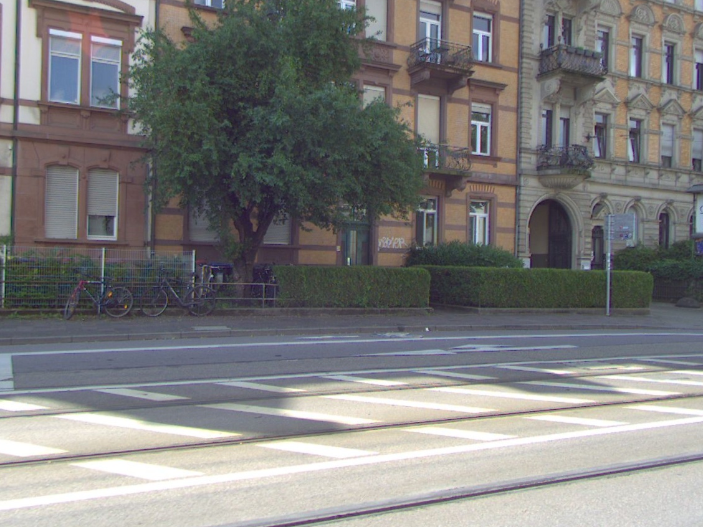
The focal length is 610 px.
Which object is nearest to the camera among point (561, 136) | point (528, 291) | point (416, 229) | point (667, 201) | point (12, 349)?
point (12, 349)

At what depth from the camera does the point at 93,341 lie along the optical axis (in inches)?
382

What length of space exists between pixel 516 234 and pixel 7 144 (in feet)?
62.6

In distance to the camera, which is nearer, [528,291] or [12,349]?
[12,349]

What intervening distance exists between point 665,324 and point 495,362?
940 centimetres

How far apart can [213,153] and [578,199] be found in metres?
18.7

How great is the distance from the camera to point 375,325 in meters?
13.7

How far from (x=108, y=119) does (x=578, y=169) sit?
61.0ft

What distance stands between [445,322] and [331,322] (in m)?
2.99

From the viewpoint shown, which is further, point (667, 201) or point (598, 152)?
point (667, 201)

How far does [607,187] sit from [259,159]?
19783mm

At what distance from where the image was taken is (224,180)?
1528 centimetres

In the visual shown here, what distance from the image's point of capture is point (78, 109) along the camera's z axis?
55.6 ft

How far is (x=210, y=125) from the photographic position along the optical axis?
13.9 m

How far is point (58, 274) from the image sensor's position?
13086mm

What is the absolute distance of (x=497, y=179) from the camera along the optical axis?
2541 centimetres

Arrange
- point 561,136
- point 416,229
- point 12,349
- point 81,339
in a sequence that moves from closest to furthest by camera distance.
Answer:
point 12,349, point 81,339, point 416,229, point 561,136

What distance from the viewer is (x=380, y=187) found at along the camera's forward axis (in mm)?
15482

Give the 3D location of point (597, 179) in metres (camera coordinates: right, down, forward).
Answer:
(10.65, -3.58, 28.51)

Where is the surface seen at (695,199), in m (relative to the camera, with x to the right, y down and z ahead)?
(13.46, -2.44, 26.28)

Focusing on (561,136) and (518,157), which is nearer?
(518,157)

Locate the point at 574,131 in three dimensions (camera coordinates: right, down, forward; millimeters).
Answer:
(9400, -5442, 27623)

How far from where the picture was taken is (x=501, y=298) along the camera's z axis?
18506 mm
